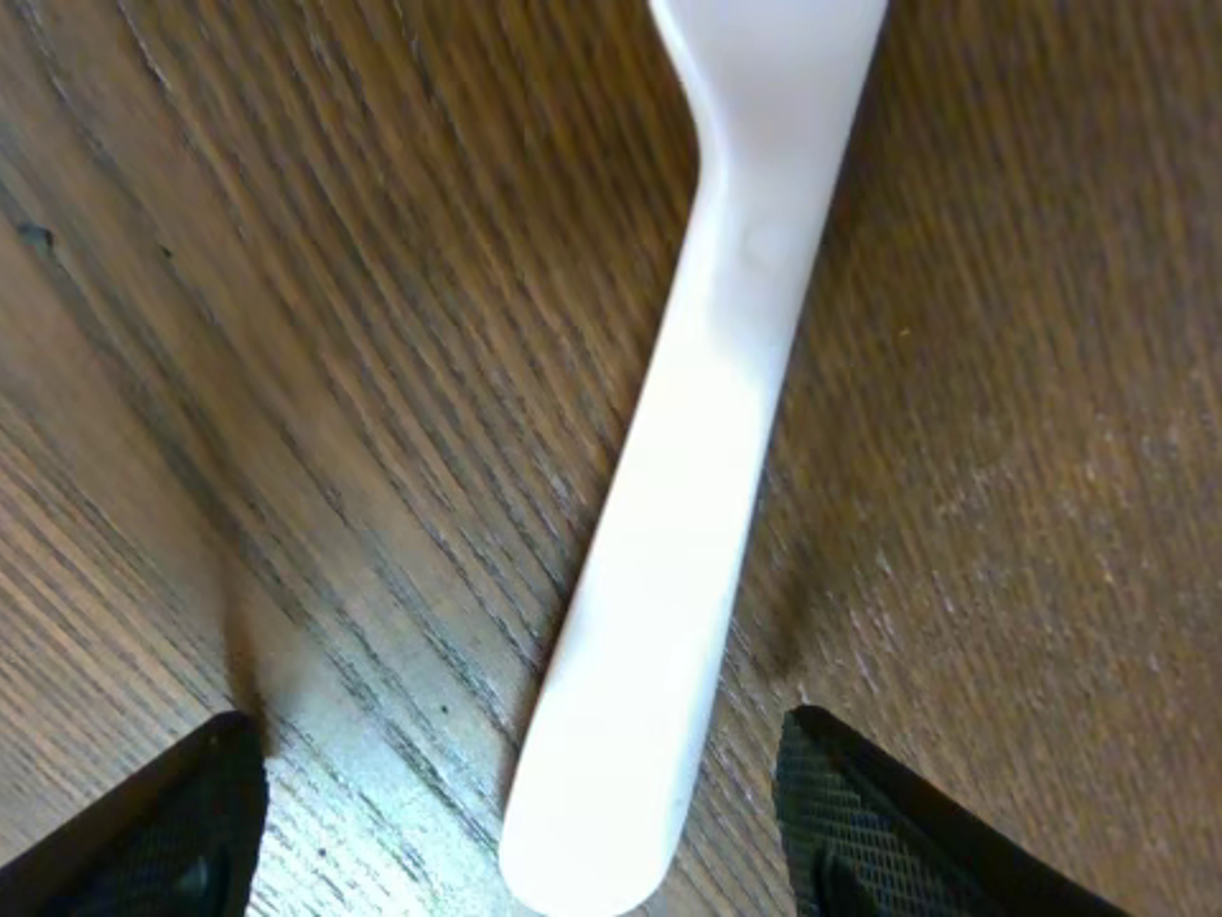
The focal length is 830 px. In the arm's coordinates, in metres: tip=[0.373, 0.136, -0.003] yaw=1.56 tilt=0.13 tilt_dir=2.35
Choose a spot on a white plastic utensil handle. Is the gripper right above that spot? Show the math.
White plastic utensil handle: at (770, 54)
Where the gripper would land: (515, 714)
Error right in the picture ~ 0.022 m
Error up in the picture ~ 0.073 m
Picture right, in the arm's axes = (cos(yaw), sin(yaw)) = (cos(1.56), sin(1.56)) = (0.011, 1.000)
Picture up, in the arm's axes = (-sin(yaw), cos(yaw)) = (-1.000, 0.011)
Move = error right * picture right + error up * picture up = 0.022 * (0.011, 1.000) + 0.073 * (-1.000, 0.011) = (-0.073, 0.023) m
Goal = tip + move = (0.373, 0.136) + (-0.073, 0.023) = (0.300, 0.159) m
Length of the move = sqrt((-0.073)**2 + 0.023**2) = 0.077 m
Lined up (within 0.02 m)? 0.077 >= 0.02, so no
